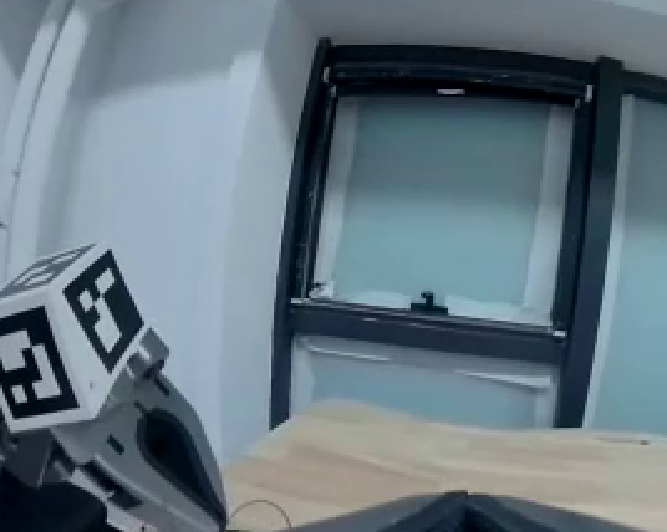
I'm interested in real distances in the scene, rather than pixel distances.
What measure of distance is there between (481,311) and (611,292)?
1.319 ft

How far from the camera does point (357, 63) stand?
1.161 metres

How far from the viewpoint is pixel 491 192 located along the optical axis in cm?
105.0

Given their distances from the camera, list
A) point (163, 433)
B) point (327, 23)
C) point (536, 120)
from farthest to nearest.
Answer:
1. point (327, 23)
2. point (536, 120)
3. point (163, 433)

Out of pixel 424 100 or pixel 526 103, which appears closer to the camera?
pixel 526 103

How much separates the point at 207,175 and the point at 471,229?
2.402ft

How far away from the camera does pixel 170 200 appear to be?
1.062 meters

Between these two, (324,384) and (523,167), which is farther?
(324,384)

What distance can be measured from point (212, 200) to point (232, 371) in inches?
16.96

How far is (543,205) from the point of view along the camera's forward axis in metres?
0.985

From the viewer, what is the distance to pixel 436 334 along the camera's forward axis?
1034 millimetres

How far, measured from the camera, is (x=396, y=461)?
55.1 cm

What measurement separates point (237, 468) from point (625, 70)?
1.374 metres

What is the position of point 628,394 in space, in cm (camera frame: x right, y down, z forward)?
(85.7, 38.3, 83.8)

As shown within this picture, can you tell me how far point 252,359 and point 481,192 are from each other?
2.689ft

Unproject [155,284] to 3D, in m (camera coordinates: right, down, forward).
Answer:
(-0.484, 0.042, 1.069)

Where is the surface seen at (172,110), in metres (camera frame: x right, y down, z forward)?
(-0.465, -0.429, 1.088)

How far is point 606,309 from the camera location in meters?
0.883

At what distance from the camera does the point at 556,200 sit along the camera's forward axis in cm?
97.1

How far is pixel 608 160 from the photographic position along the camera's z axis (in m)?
0.828

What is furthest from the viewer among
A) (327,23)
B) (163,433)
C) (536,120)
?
(327,23)

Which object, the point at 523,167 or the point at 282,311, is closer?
the point at 523,167

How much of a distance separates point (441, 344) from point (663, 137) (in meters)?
0.959
